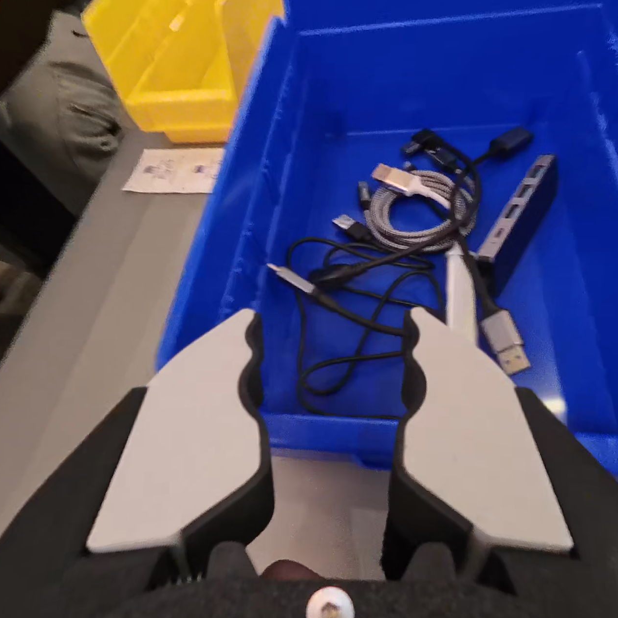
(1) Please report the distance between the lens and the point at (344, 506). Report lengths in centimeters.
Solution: Roughly 19.6 centimeters from the viewpoint.
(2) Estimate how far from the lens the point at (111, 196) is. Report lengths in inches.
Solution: It's about 14.7 inches away.
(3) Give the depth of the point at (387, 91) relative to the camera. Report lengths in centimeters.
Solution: The depth is 32.4 centimeters.
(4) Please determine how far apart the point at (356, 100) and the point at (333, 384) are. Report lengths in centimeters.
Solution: It's about 24.0 centimeters.
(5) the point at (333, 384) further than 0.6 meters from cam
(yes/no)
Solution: no
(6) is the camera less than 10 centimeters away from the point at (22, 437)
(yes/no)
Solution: no
